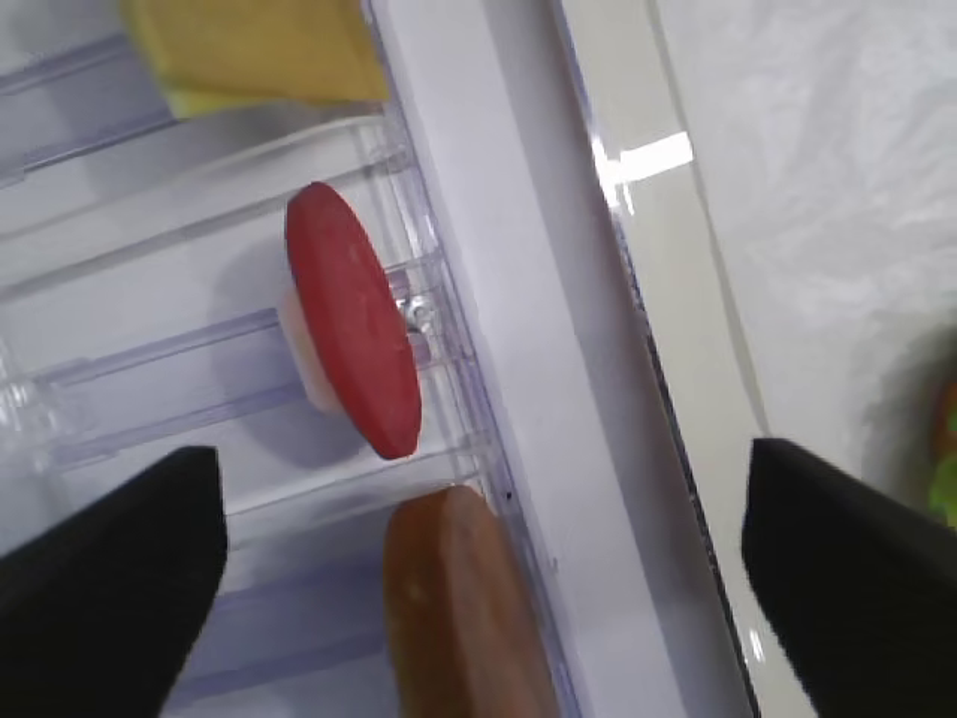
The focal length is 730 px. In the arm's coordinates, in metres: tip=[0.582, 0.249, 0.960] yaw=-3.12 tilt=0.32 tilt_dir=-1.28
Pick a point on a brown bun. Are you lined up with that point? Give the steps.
Brown bun: at (456, 615)
Where the gripper would land: (514, 376)
Gap right in the image ~ -0.011 m
Gap up in the image ~ -0.046 m
Image right, in the arm's axes = (cos(yaw), sin(yaw)) = (cos(-3.12), sin(-3.12)) = (-1.000, -0.022)
Image up, in the arm's axes = (-sin(yaw), cos(yaw)) = (0.022, -1.000)
Move = gap right * image right + gap up * image up = -0.011 * (-1.000, -0.022) + (-0.046) * (0.022, -1.000) = (0.010, 0.046) m
Target = tip + move = (0.582, 0.249) + (0.010, 0.046) = (0.592, 0.295) m
Distance to move = sqrt(0.010**2 + 0.046**2) = 0.047 m
Lined up (within 0.02 m)? 0.047 >= 0.02, so no
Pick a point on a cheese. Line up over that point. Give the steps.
Cheese: at (247, 51)
Where the gripper would land: (514, 376)
Gap right in the image ~ -0.069 m
Gap up in the image ~ 0.097 m
Image right, in the arm's axes = (cos(yaw), sin(yaw)) = (cos(-3.12), sin(-3.12)) = (-1.000, -0.022)
Image up, in the arm's axes = (-sin(yaw), cos(yaw)) = (0.022, -1.000)
Move = gap right * image right + gap up * image up = -0.069 * (-1.000, -0.022) + 0.097 * (0.022, -1.000) = (0.071, -0.095) m
Target = tip + move = (0.582, 0.249) + (0.071, -0.095) = (0.653, 0.154) m
Distance to move = sqrt(0.071**2 + (-0.095)**2) = 0.119 m
Lined up before moving (within 0.02 m)? 0.119 >= 0.02, so no
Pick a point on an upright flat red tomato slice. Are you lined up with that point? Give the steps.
Upright flat red tomato slice: at (352, 340)
Where the gripper would land: (514, 376)
Gap right in the image ~ -0.040 m
Gap up in the image ~ 0.020 m
Image right, in the arm's axes = (cos(yaw), sin(yaw)) = (cos(-3.12), sin(-3.12)) = (-1.000, -0.022)
Image up, in the arm's axes = (-sin(yaw), cos(yaw)) = (0.022, -1.000)
Move = gap right * image right + gap up * image up = -0.040 * (-1.000, -0.022) + 0.020 * (0.022, -1.000) = (0.040, -0.019) m
Target = tip + move = (0.582, 0.249) + (0.040, -0.019) = (0.622, 0.230) m
Distance to move = sqrt(0.040**2 + (-0.019)**2) = 0.044 m
Lined up (within 0.02 m)? 0.044 >= 0.02, so no
